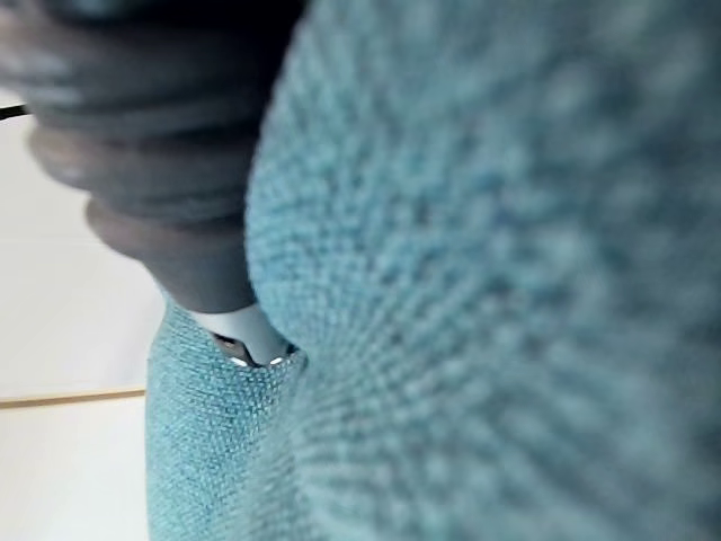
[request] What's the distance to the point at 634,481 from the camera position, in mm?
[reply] 32 millimetres.
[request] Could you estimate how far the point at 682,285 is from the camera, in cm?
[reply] 3.4 centimetres.
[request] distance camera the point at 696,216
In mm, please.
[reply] 39 millimetres.
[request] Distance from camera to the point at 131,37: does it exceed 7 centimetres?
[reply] No.
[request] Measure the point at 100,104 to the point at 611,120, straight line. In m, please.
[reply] 0.067 metres.
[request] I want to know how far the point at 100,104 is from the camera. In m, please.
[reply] 0.051 metres.
